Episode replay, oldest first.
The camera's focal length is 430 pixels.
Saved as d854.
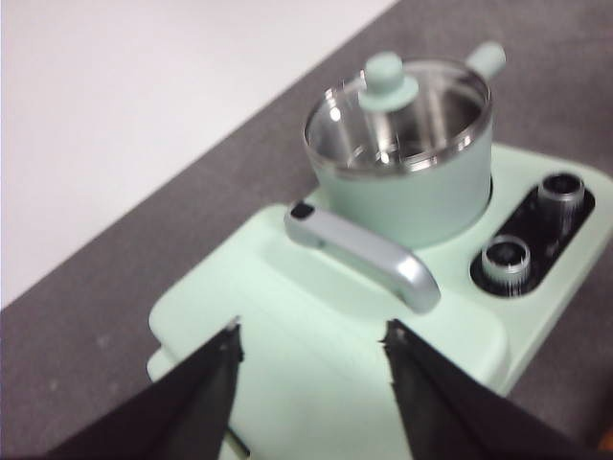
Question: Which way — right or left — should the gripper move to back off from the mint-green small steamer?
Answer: Left

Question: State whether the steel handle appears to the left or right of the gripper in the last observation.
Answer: Right

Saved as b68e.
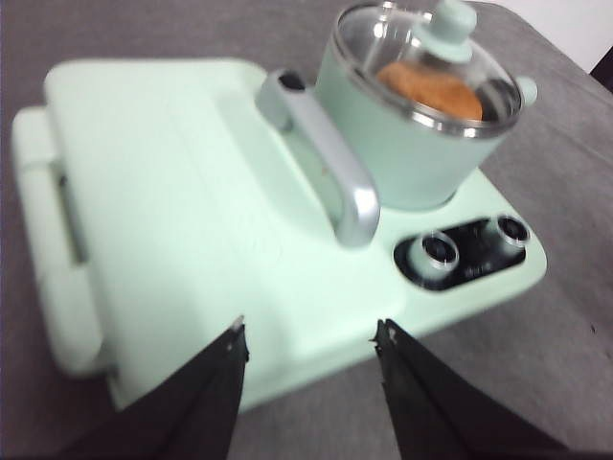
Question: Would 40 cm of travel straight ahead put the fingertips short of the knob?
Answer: No

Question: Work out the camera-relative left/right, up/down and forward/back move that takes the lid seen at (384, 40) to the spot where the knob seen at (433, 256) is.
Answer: Right by 2.3 cm; down by 18.2 cm; back by 7.1 cm

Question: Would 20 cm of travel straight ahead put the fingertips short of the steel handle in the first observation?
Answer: No

